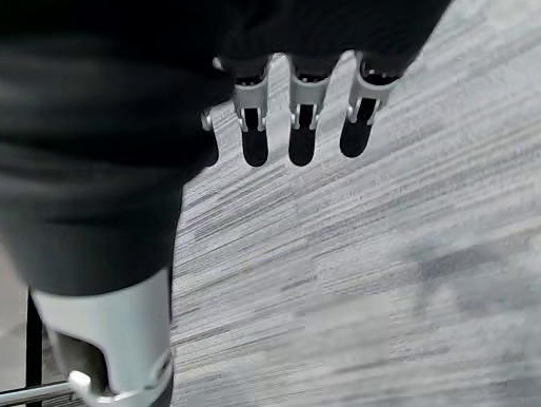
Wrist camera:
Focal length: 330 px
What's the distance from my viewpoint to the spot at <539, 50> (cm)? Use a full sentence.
The spot at <539, 50> has a depth from the camera of 54.7 cm.
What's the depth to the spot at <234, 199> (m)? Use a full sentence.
The spot at <234, 199> is at a depth of 0.759 m.
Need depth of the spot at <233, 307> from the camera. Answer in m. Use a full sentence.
Relative to the camera, the spot at <233, 307> sits at a depth of 0.699 m.
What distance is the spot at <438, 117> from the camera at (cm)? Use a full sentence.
Seen from the camera, the spot at <438, 117> lies at a depth of 59.0 cm.
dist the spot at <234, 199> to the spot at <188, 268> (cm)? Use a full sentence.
The Euclidean distance from the spot at <234, 199> to the spot at <188, 268> measures 20.2 cm.
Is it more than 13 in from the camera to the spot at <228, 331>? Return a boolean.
true
